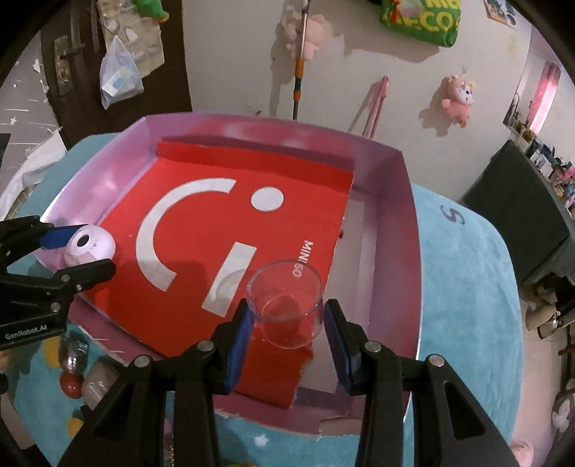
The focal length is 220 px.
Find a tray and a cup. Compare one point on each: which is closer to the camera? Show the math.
Tray: at (374, 279), depth ≈ 17.4 cm
Cup: at (284, 292), depth ≈ 13.8 cm
Comparison: 13.8 < 17.4
Closer to the camera: cup
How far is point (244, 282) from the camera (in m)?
0.168
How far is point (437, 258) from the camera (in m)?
0.193
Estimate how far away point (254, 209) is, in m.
0.209
